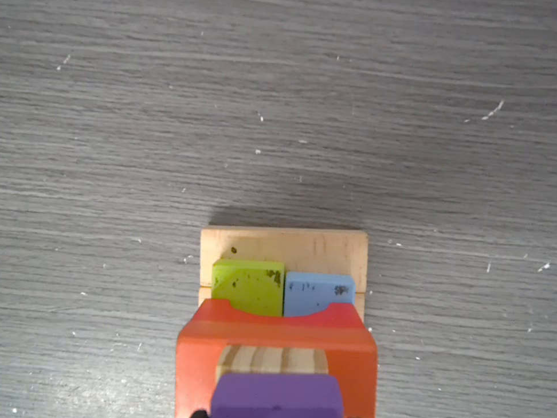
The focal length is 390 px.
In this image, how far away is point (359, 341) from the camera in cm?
11.4

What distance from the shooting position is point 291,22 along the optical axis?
6.96 inches

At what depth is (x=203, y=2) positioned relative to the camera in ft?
0.587

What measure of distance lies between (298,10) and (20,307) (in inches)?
7.50

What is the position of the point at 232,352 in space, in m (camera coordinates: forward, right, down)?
(0.107, -0.013, 0.037)

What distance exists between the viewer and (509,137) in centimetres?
17.4

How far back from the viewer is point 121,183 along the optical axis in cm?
18.7

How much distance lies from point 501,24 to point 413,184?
0.076 meters

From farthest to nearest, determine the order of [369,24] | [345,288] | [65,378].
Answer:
1. [65,378]
2. [369,24]
3. [345,288]

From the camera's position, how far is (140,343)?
192 mm

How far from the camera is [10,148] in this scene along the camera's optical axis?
0.622 feet

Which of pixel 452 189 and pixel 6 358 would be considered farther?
pixel 6 358

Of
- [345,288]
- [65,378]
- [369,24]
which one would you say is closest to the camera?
[345,288]

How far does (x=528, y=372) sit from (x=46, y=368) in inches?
9.32

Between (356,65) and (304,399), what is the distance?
0.139 metres

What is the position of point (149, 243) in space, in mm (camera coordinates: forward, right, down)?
(188, -63, 16)

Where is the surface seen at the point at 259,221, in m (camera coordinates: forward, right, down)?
(0.184, -0.009, 0.006)

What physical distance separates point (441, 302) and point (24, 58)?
22.6cm

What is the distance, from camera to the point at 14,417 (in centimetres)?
19.9

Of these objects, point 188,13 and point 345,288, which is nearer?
point 345,288

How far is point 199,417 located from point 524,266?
0.524 ft

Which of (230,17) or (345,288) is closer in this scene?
(345,288)

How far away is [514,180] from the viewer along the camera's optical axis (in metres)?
0.175
